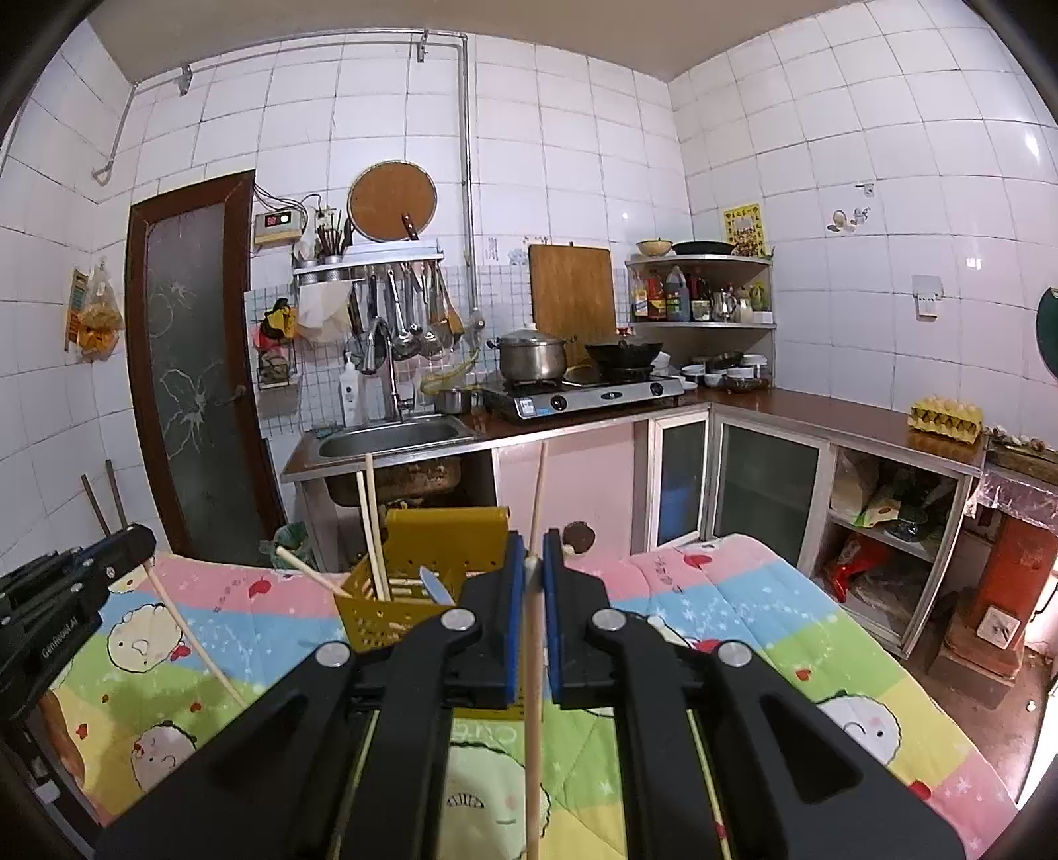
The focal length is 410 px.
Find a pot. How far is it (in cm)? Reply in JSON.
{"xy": [530, 356], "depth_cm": 136.9}
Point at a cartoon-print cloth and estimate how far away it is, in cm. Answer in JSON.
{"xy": [732, 574], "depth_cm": 42.2}
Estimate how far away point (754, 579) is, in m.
0.400
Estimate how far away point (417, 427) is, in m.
1.394
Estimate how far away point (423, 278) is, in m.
1.490
